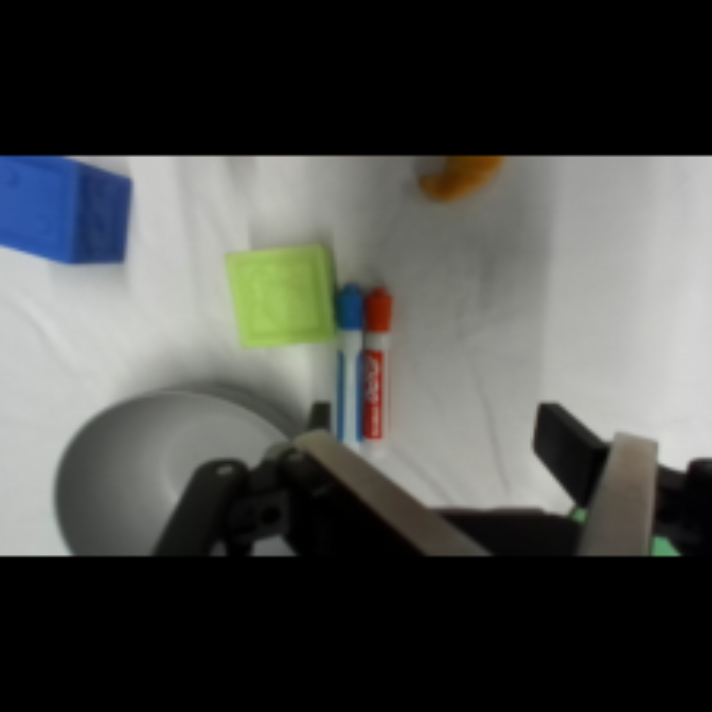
Would swinging the camera left bring the grey bowl seen at (x=119, y=484) closer to the middle of the image?
(A) yes (B) no
A
Which way would you flick the green cube seen at (x=284, y=297), left or right from the camera's view, to widen its gap to the blue block seen at (x=55, y=208)?
(A) left (B) right
B
To approach the green cube seen at (x=284, y=297) from the side facing the blue block seen at (x=55, y=208), do I come in from the left or right, in the camera view?
(A) right (B) left
B
